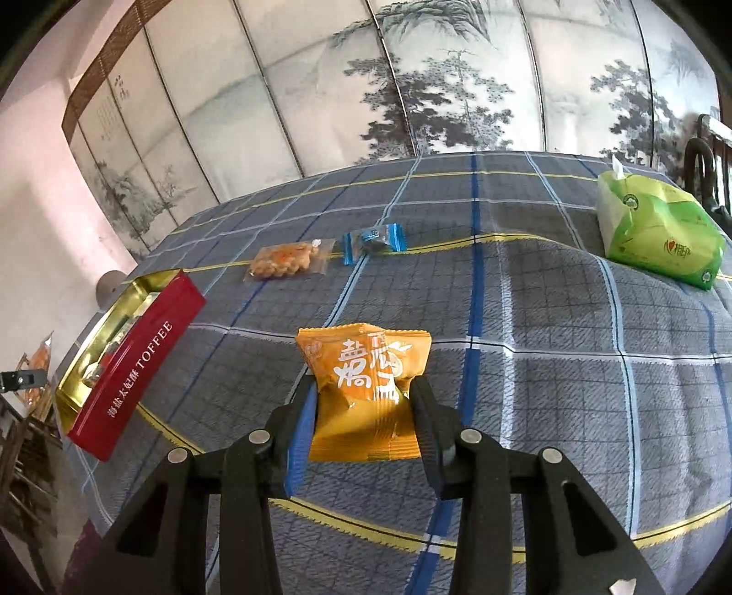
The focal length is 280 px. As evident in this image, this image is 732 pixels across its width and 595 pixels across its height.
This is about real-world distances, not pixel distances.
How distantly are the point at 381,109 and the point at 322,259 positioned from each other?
32.56 inches

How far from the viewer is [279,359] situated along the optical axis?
0.198 meters

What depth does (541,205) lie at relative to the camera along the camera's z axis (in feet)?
0.837

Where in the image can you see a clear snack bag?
[286, 261]

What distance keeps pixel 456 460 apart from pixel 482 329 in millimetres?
110

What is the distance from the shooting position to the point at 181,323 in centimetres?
26.7

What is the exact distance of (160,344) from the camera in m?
0.239

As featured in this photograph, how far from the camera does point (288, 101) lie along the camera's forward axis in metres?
0.836

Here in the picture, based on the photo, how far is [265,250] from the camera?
30.2 cm

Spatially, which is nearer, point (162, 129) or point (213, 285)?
point (213, 285)

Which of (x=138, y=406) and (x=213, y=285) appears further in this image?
(x=213, y=285)

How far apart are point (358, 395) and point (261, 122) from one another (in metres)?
1.227

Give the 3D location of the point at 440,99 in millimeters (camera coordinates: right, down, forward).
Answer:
(251, -694, 707)

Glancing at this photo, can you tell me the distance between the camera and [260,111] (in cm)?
88.0

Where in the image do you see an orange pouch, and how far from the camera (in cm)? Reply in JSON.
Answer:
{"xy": [366, 389], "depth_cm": 10.2}

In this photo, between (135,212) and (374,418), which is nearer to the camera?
(374,418)

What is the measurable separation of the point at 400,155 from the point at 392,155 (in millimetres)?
30

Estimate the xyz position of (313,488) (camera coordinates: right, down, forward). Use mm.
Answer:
(-27, 92, 124)

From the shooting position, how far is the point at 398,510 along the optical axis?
106mm
